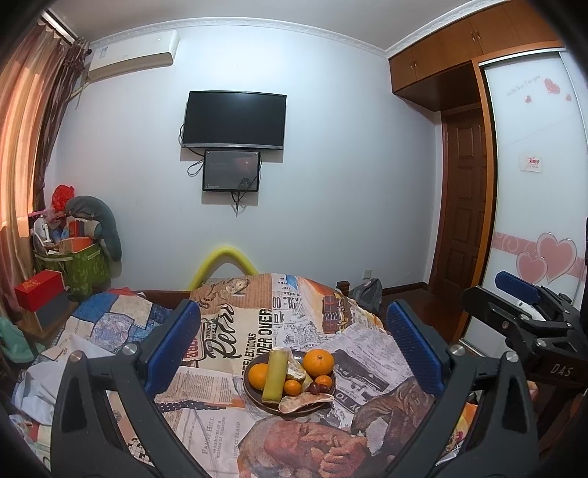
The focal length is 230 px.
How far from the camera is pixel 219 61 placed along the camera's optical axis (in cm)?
132.7

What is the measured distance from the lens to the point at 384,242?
2.056 meters

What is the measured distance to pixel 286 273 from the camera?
1.835 meters

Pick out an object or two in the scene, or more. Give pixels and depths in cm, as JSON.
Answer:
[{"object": "newspaper-print cloth", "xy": [235, 331], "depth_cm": 63.3}, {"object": "brown plate", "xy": [254, 392], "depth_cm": 37.0}, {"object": "yellow-green stalk", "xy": [275, 375], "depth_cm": 35.9}]

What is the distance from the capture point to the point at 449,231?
77.47 inches

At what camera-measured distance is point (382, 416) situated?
30.5cm

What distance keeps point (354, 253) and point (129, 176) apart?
6.550 ft

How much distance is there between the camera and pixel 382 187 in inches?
75.85

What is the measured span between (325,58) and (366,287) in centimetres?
203.7

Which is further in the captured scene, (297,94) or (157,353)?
(297,94)

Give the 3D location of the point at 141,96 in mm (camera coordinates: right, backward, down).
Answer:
(-1208, -1217, -1111)

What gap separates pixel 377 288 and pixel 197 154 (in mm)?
1766

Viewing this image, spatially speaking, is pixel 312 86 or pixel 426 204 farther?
pixel 426 204

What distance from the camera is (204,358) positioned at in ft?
1.484

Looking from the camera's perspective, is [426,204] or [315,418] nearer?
[315,418]

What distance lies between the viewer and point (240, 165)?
1.493 m

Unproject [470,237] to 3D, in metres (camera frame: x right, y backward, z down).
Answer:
(1.697, -1.690, 0.005)

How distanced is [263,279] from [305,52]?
6.164 feet
